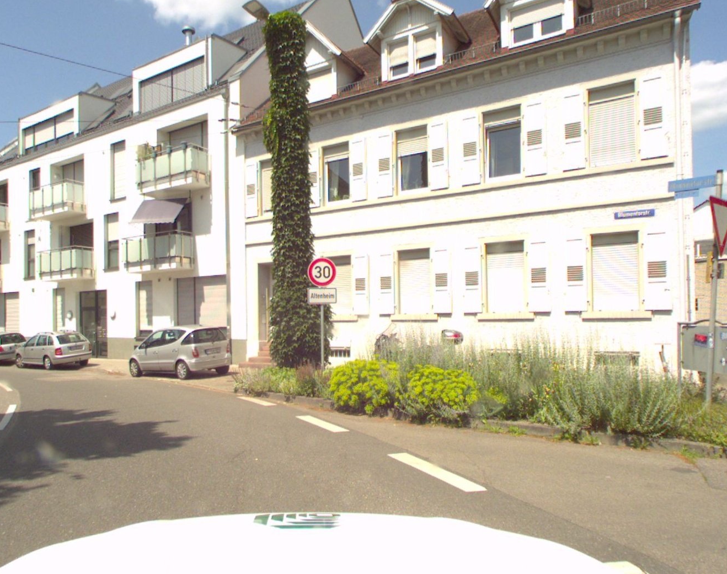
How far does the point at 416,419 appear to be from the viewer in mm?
8444

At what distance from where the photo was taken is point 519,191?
49.3ft

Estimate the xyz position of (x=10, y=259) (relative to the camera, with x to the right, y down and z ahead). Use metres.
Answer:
(-18.91, -1.47, 26.38)

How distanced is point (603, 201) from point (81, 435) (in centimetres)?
1271

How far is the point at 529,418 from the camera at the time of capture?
7.98 metres

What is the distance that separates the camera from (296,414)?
29.2 ft

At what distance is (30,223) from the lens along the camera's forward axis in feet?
82.8

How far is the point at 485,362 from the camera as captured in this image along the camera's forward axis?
9.85 meters

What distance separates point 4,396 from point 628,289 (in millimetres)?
14975

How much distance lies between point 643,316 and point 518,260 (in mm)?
3129

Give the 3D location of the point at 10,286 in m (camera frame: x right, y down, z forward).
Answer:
(-18.93, -0.05, 26.31)

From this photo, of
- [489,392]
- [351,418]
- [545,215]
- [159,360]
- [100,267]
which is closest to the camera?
[489,392]

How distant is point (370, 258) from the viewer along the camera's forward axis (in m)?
16.8

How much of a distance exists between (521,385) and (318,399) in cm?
383

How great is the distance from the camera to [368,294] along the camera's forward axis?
1674 centimetres

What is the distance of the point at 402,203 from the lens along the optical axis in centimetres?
1641

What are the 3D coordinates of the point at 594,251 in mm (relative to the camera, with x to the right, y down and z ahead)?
(5616, -856, 14302)

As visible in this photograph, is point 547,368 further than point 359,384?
No

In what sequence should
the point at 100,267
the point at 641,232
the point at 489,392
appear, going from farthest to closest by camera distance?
the point at 100,267, the point at 641,232, the point at 489,392

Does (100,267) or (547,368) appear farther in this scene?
(100,267)

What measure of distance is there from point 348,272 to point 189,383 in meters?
6.13

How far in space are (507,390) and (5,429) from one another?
24.4 ft

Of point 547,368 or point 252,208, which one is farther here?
point 252,208
